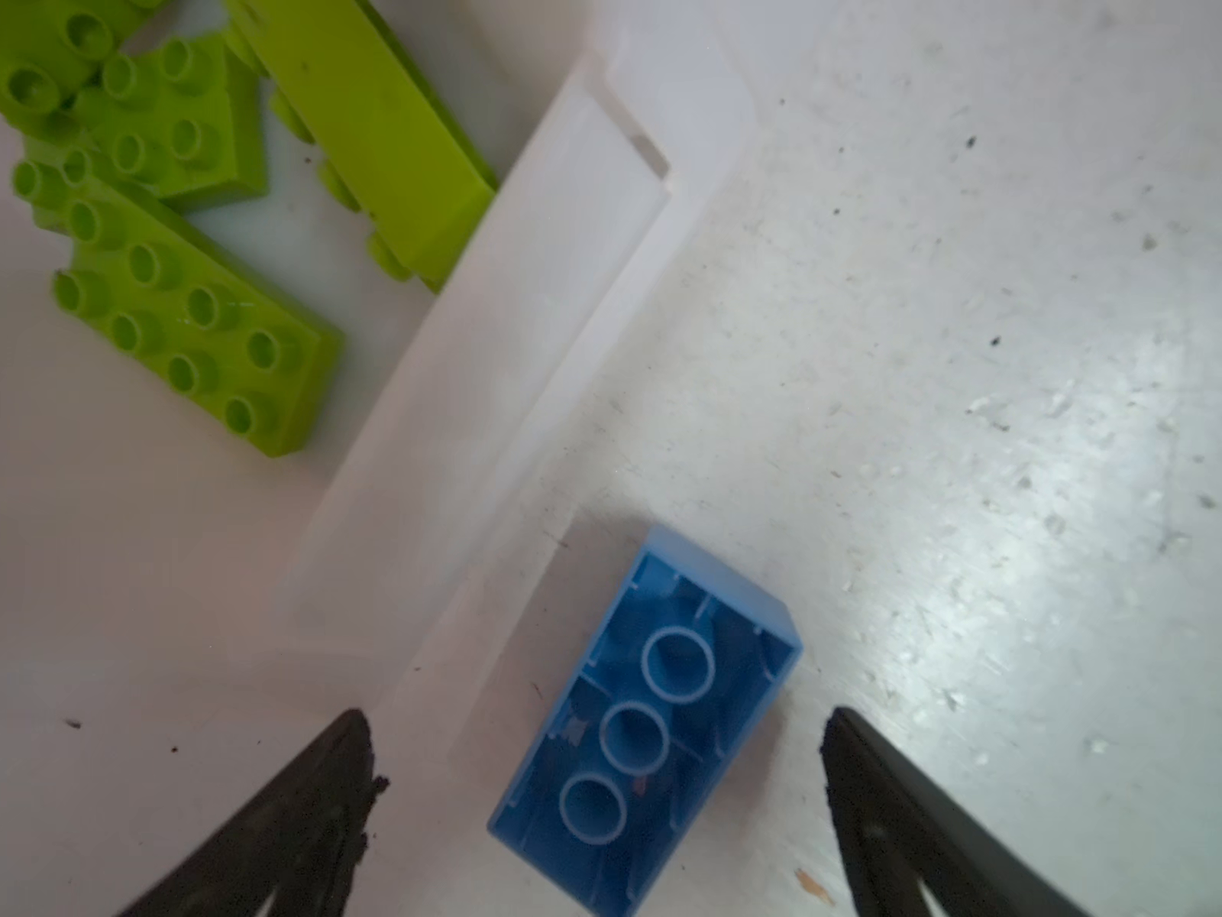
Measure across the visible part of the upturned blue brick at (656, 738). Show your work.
Actual size ≈ 3.1 cm
Edge pixels: (569, 682), (720, 779)
Apparent size = √((720 − 569)² + (779 − 682)²) = 179 px
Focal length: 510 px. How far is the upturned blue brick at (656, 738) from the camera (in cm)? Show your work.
Depth = focal length × actual size ÷ apparent size = 510 × 3.1 ÷ 179 = 8.8 cm
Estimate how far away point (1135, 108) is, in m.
0.092
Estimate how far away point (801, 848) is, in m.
0.113
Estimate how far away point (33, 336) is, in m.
0.148
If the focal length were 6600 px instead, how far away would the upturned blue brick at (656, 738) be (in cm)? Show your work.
Depth = focal length × actual size ÷ apparent size = 6600 × 3.1 ÷ 179 = 114.3 cm
